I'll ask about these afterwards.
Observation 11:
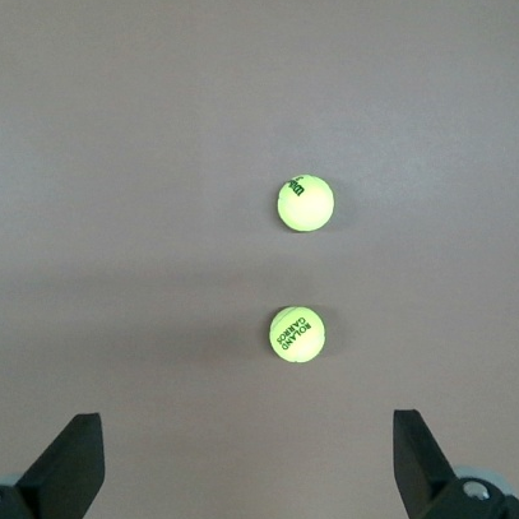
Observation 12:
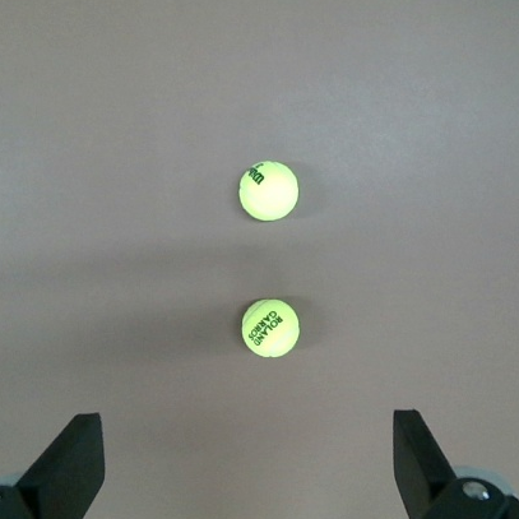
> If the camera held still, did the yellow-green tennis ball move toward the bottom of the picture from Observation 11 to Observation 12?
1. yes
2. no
1.
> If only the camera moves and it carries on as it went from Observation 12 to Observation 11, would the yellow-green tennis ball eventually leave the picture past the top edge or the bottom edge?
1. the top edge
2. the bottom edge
1.
